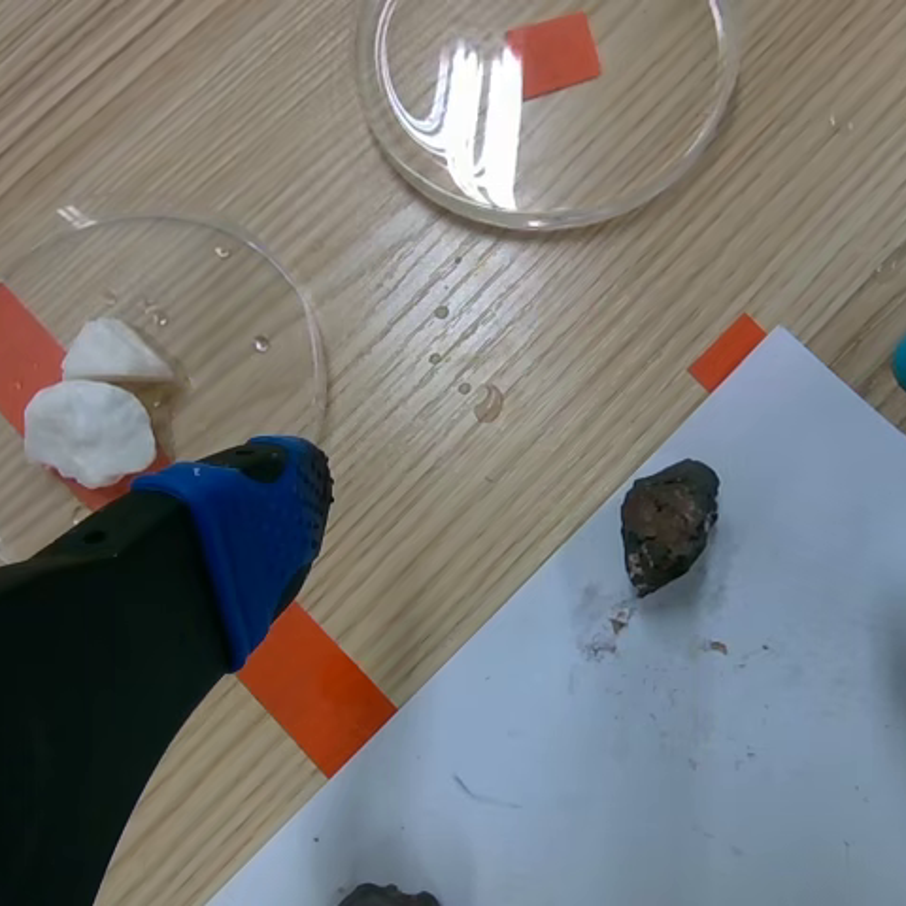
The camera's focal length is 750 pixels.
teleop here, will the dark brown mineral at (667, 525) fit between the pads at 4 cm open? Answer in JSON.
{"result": true}

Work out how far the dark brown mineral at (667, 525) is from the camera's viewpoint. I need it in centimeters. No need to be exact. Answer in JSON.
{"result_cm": 14}

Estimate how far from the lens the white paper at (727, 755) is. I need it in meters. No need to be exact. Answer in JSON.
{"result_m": 0.15}

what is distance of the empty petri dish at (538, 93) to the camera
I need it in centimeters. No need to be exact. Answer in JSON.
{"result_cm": 18}

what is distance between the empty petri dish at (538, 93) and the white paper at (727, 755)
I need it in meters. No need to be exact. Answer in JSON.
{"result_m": 0.16}

